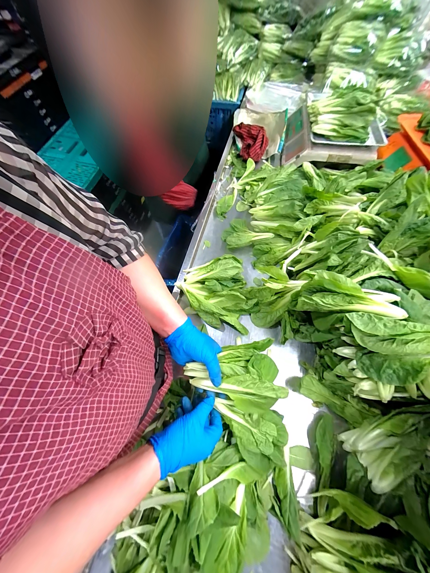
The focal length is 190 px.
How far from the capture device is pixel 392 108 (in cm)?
75.6

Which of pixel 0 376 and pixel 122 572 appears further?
pixel 122 572

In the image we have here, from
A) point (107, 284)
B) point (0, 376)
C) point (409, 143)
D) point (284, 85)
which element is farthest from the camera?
point (284, 85)

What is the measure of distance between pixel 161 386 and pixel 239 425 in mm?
164

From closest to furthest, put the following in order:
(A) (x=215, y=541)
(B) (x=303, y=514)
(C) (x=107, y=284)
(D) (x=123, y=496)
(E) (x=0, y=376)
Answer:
(E) (x=0, y=376) < (C) (x=107, y=284) < (D) (x=123, y=496) < (A) (x=215, y=541) < (B) (x=303, y=514)

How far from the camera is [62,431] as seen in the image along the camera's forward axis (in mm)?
171

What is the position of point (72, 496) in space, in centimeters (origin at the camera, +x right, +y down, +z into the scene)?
(-17.7, 26.1, 24.2)

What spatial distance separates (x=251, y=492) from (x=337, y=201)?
2.173 feet

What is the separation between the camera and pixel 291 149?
765 millimetres

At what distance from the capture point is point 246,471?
1.144 feet

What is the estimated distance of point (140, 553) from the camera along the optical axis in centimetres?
33.0

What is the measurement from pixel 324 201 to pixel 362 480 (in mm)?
591

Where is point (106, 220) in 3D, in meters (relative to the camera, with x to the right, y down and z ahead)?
(-0.167, -0.101, 0.301)

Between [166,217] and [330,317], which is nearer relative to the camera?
[330,317]

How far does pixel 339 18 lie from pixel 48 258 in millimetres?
1356

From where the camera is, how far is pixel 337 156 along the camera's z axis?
66.4 cm

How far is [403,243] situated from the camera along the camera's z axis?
403 mm

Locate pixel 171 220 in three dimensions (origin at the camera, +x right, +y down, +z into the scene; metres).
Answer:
(-0.249, -0.377, 1.110)

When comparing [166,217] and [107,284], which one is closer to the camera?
[107,284]

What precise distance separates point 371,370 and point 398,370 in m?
0.036

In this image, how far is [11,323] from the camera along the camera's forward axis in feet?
0.462

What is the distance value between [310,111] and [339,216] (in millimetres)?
465

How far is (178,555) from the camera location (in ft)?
0.945
